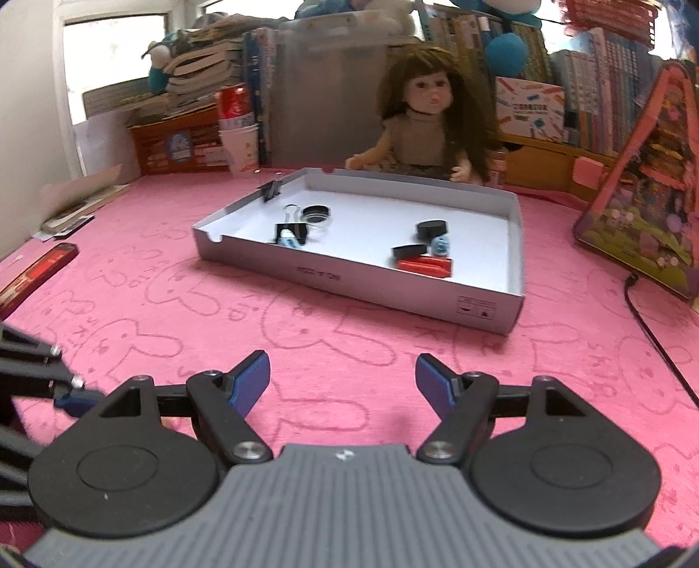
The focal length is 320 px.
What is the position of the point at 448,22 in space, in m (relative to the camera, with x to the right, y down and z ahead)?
(0.182, -0.453, 0.424)

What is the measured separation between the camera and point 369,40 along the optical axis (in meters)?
0.46

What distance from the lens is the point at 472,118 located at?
1.297 ft

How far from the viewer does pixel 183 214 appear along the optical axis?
17.09 inches

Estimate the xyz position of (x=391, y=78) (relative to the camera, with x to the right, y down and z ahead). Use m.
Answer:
(0.064, -0.278, 0.390)

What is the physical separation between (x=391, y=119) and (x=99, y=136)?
0.73m

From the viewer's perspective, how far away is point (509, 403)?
0.275ft

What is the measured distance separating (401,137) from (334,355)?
366 millimetres

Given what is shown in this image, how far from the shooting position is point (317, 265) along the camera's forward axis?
0.25 m

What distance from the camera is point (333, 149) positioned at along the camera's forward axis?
56.4cm

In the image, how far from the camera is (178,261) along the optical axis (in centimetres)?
31.8

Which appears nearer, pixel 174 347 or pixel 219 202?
pixel 174 347

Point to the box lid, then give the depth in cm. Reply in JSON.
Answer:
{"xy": [358, 279], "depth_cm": 23.9}

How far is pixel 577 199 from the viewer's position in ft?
1.35

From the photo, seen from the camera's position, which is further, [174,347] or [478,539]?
[174,347]

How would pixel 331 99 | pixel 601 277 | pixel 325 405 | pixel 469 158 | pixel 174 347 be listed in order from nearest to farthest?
pixel 325 405 → pixel 174 347 → pixel 601 277 → pixel 469 158 → pixel 331 99

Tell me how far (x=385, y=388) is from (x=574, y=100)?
1.722ft

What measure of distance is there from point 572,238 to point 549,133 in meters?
0.20
